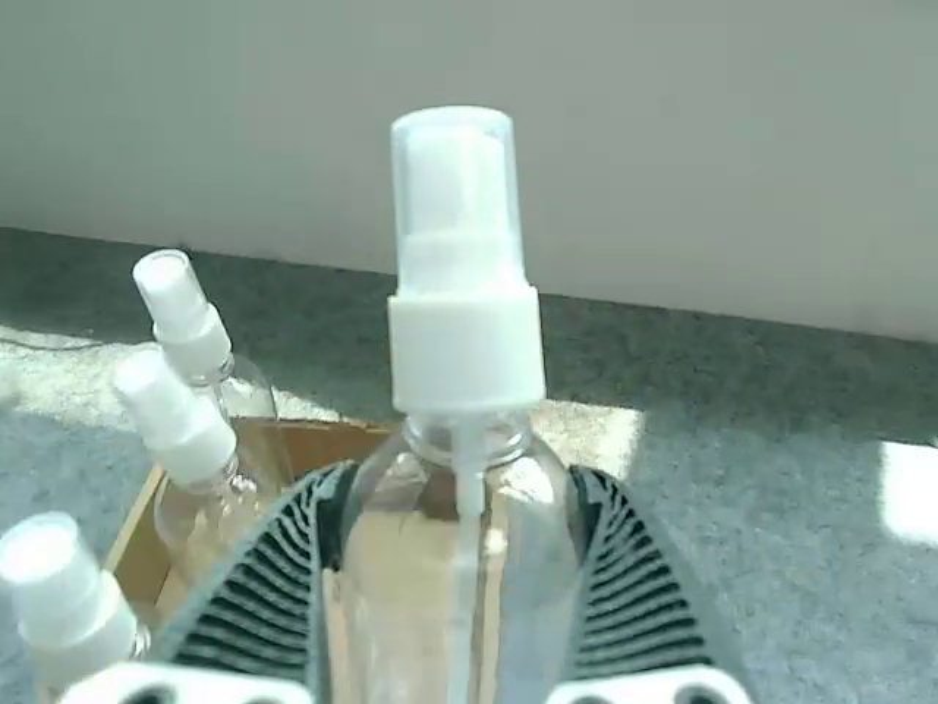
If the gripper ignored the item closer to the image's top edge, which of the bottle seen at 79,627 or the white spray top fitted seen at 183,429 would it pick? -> The bottle
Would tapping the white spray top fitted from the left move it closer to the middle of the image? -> Yes
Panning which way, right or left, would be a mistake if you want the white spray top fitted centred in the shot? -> Right
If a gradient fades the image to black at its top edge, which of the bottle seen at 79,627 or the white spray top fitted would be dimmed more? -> The white spray top fitted
